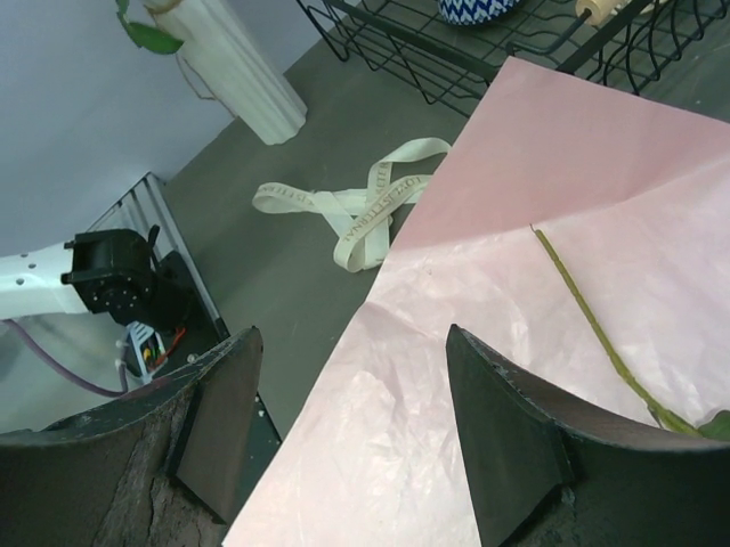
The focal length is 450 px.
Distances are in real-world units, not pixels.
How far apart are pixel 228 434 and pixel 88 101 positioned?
70.2 centimetres

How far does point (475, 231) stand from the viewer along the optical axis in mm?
420

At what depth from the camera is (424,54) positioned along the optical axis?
56.9 centimetres

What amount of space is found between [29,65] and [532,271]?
0.670m

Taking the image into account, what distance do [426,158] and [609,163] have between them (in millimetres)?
198

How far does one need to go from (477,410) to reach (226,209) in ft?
1.894

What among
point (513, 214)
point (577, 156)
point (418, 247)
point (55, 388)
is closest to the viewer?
point (577, 156)

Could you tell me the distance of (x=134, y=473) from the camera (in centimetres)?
6.4

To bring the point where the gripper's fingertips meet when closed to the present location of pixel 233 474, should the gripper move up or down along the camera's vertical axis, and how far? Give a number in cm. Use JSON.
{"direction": "down", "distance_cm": 3.1}

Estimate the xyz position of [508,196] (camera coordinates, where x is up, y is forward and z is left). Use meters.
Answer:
(0.069, 0.384, -0.123)

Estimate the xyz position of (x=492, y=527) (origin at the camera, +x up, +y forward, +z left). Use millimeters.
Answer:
(-56, 100, -29)

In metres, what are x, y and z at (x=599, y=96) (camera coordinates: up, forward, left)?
(0.126, 0.308, -0.163)

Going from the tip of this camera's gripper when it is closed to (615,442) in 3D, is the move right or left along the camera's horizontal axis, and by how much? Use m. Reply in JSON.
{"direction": "right", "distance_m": 0.038}

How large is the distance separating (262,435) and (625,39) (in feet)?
1.771

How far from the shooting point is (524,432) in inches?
3.20

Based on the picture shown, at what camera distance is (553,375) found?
0.361m

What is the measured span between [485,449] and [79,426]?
0.084 metres

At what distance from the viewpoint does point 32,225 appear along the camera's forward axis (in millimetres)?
710

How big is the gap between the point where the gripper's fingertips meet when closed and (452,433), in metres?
0.264

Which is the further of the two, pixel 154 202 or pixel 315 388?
pixel 154 202

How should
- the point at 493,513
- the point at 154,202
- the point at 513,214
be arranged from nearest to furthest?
1. the point at 493,513
2. the point at 513,214
3. the point at 154,202

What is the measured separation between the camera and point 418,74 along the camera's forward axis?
0.567m

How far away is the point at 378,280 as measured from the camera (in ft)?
1.472

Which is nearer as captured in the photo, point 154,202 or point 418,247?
point 418,247

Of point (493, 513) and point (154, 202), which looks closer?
point (493, 513)

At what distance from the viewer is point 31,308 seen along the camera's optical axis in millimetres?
455

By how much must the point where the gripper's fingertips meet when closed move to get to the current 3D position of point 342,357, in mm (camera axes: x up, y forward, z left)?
(-58, 289, 18)
